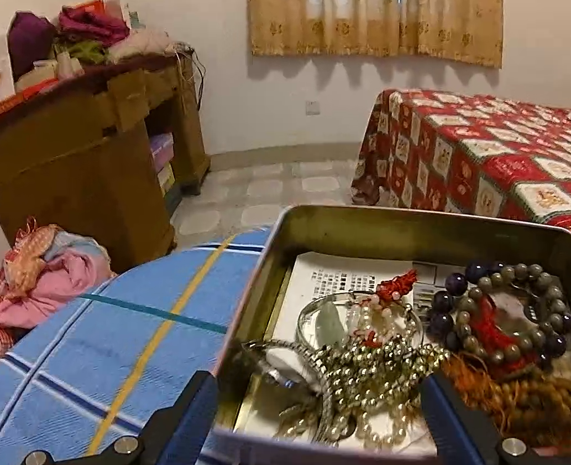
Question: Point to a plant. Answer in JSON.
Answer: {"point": null}

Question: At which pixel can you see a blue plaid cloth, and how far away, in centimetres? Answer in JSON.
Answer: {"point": [105, 382], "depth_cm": 16.5}

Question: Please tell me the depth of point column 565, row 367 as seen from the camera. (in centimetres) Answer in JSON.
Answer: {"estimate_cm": 13.3}

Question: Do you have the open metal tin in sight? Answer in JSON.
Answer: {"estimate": true}

